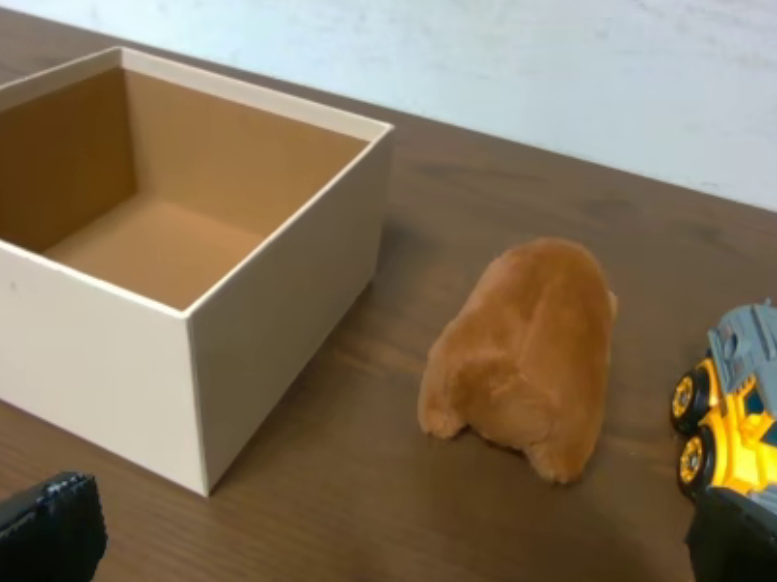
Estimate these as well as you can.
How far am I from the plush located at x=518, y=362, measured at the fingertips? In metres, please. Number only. 0.171
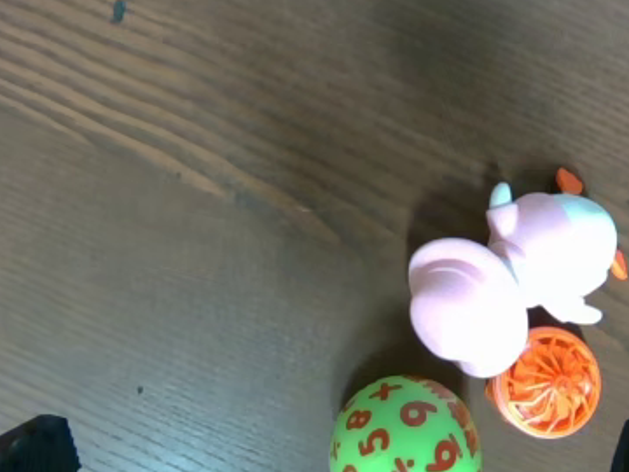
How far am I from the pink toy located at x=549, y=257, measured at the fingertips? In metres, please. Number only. 0.192
